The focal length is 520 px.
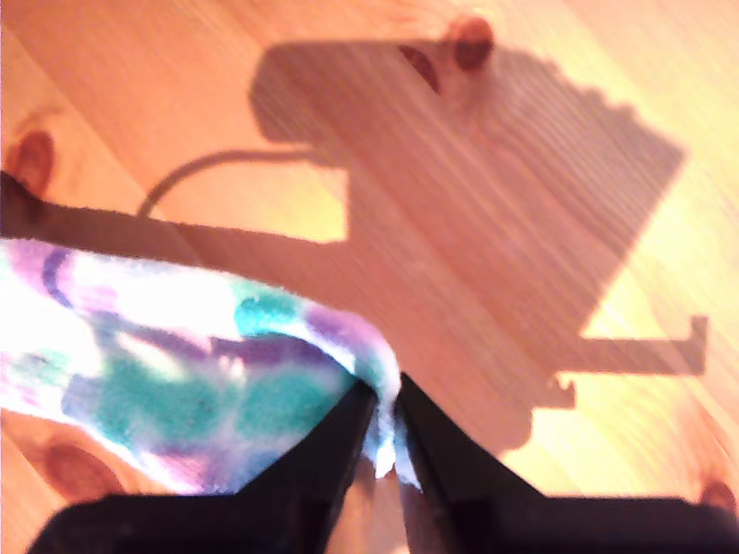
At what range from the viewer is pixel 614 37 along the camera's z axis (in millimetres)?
164

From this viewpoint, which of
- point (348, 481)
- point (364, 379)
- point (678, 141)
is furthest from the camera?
point (678, 141)

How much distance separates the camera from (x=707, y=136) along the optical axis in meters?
0.163

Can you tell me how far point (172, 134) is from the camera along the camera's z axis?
17.5 cm

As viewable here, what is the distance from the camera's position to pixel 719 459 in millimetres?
167

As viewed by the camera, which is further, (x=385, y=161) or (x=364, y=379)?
(x=385, y=161)

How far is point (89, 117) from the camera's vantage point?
177mm

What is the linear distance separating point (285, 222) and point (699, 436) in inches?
5.88

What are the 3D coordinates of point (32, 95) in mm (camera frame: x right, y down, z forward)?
(-116, -62, 179)

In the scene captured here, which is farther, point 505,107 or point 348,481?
point 505,107

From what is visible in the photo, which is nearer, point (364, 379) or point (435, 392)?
point (364, 379)

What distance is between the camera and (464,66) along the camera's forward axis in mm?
167

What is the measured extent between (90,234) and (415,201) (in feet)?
0.361

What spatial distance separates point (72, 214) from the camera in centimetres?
17.9

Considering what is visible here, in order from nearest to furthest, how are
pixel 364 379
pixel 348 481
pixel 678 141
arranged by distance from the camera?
pixel 348 481
pixel 364 379
pixel 678 141

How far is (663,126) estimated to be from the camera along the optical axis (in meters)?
0.164

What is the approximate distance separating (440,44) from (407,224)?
0.190 feet

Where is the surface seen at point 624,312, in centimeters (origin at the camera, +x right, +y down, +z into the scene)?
(7.8, 1.1, 16.7)

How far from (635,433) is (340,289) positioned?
10.5 centimetres

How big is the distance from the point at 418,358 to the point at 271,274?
5.6 centimetres

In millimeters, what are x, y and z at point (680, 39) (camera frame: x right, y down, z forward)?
(94, -73, 163)

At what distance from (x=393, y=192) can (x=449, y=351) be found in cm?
5.5

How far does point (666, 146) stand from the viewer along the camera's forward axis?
0.164 metres
